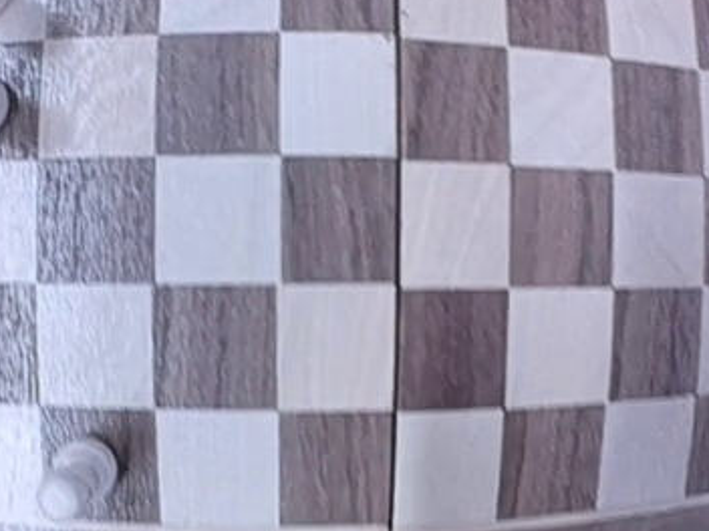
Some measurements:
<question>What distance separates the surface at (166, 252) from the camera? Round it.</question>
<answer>Maybe 16 centimeters.</answer>
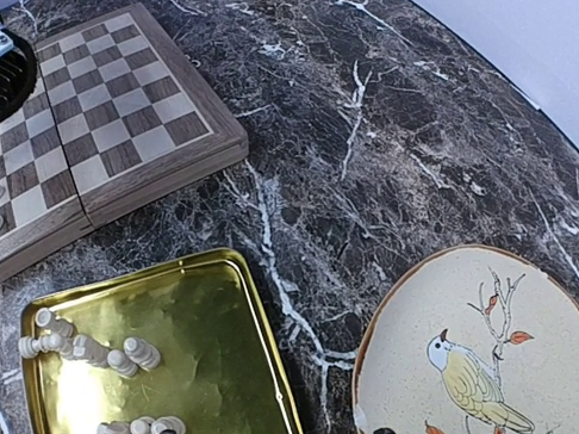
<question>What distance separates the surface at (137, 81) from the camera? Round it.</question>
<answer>Maybe 36 centimeters.</answer>
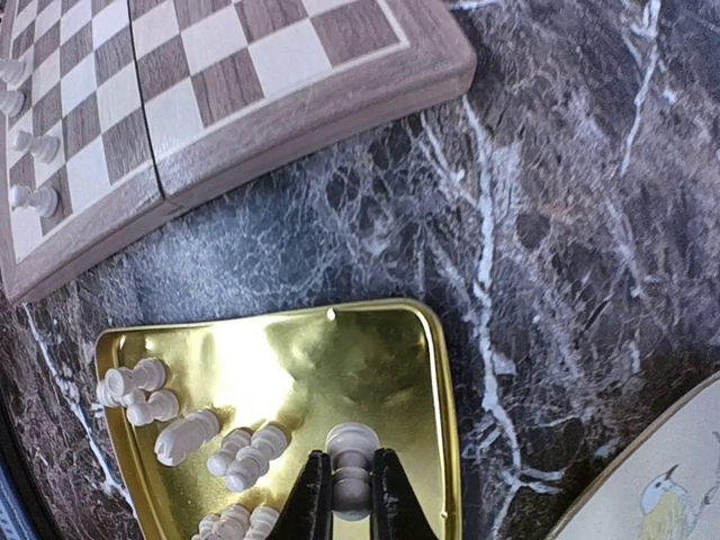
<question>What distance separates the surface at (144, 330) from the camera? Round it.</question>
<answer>Maybe 17 centimeters.</answer>
